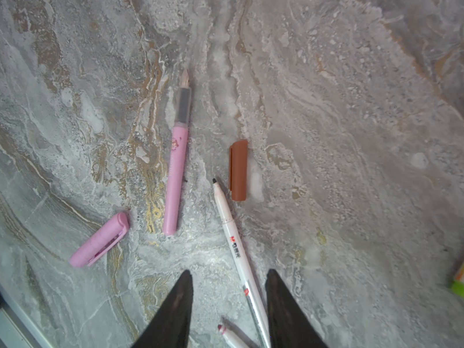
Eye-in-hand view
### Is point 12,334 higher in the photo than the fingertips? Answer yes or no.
No

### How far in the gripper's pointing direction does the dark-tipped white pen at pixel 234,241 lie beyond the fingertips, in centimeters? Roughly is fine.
4 cm

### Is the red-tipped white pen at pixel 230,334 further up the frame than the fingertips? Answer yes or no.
No

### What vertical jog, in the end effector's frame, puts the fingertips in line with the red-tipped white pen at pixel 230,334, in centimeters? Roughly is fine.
Down by 8 cm

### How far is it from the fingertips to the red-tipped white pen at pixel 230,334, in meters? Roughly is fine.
0.09 m

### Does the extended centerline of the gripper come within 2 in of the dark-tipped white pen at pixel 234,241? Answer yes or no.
Yes

